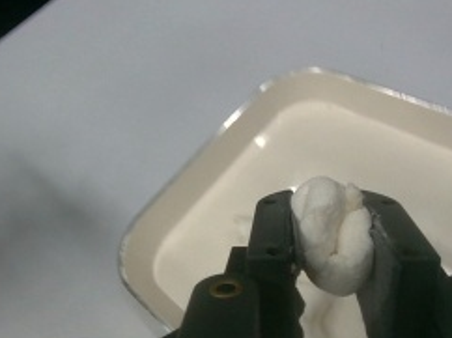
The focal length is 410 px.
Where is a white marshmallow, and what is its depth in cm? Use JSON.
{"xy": [333, 236], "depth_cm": 9.4}
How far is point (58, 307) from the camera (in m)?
0.208
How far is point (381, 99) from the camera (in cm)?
20.4
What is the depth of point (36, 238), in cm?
23.9
